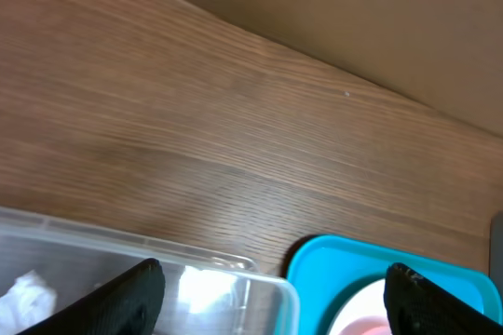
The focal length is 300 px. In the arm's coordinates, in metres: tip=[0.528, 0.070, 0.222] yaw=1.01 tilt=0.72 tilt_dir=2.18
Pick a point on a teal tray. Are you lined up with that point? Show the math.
Teal tray: pixel (337, 263)
Where the gripper would land if it went straight down: (202, 241)
Offset right in the image ≈ 0.152 m
Offset up in the image ≈ -0.025 m
Image right, in the arm's axes = (cos(yaw), sin(yaw)) = (cos(1.01), sin(1.01)) = (0.532, 0.847)
Image up, in the arm's axes = (-sin(yaw), cos(yaw)) = (-0.847, 0.532)
Move = offset right × image right + offset up × image up = 0.152 × (0.532, 0.847) + (-0.025) × (-0.847, 0.532) = (0.102, 0.115) m
New position = tip + move = (0.528, 0.070) + (0.102, 0.115) = (0.630, 0.185) m
Length of the move = √(0.102² + 0.115²) = 0.154 m
Lined up (within 0.02 m)? 0.154 ≥ 0.02, so no
